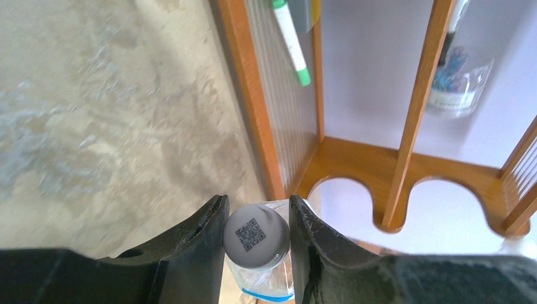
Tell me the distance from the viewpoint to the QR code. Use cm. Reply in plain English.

Maybe 12.2 cm.

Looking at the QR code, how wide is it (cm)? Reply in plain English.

Roughly 1.1 cm.

